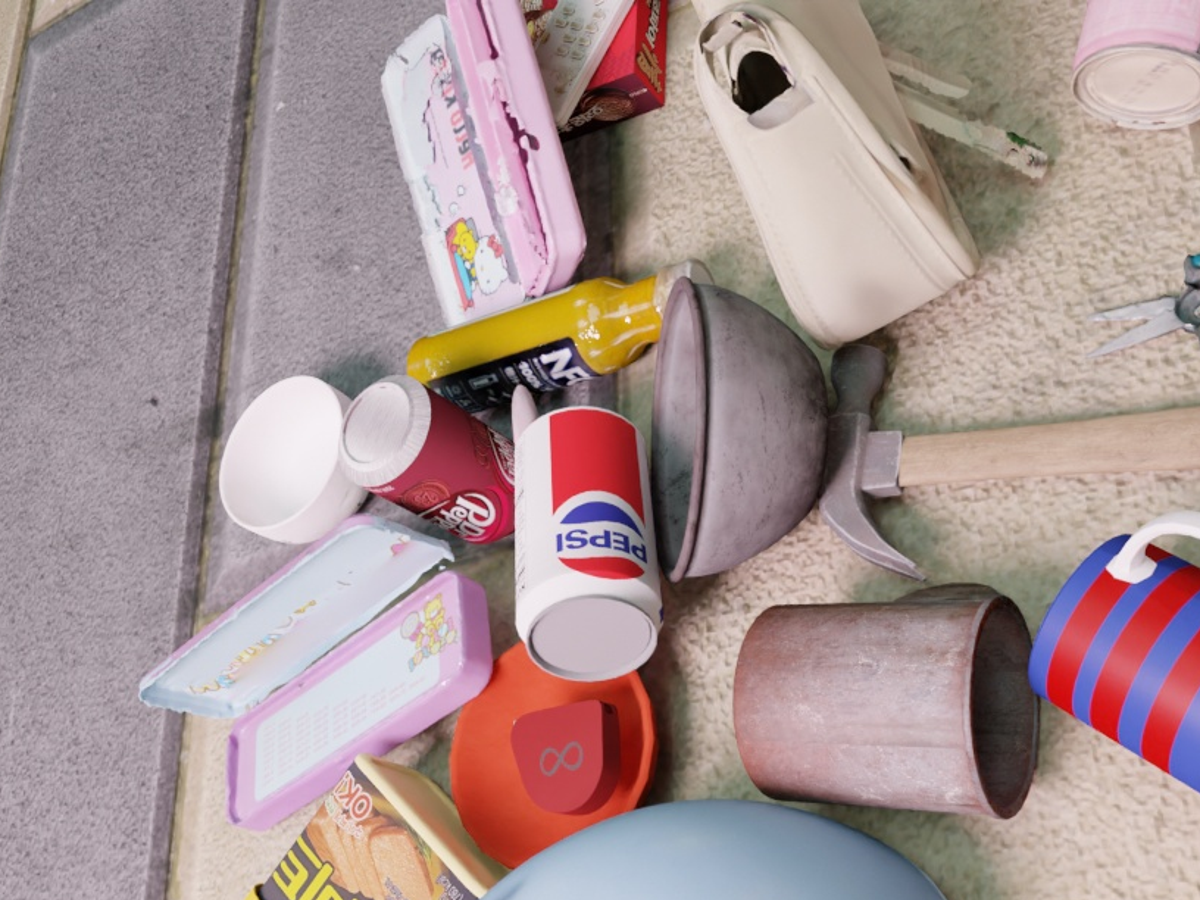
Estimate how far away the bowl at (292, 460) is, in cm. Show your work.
Endpoints: (294, 375), (294, 544)
True size ≈ 10.6 cm
Size in pixels = 544 - 375 = 169 px
Focal length ≈ 1350 px
Depth = focal length · true size / size in pixels = 1350 · 10.6 / 169 = 84.7 cm
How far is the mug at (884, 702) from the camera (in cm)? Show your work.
Endpoints: (731, 700), (1039, 700)
True size ≈ 13.3 cm
Size in pixels = 1039 - 731 = 308 px
Depth = focal length · true size / size in pixels = 1350 · 13.3 / 308 = 58.3 cm
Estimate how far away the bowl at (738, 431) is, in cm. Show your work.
Endpoints: (710, 284), (700, 578)
True size ≈ 14.1 cm
Size in pixels = √((710 - 700)² + (578 - 284)²) = 294 px
Depth = focal length · true size / size in pixels = 1350 · 14.1 / 294 = 64.7 cm
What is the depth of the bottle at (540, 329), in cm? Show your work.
Endpoints: (419, 382), (711, 278)
True size ≈ 17.7 cm
Size in pixels = √((711 - 419)² + (382 - 278)²) = 310 px
Depth = focal length · true size / size in pixels = 1350 · 17.7 / 310 = 77.1 cm
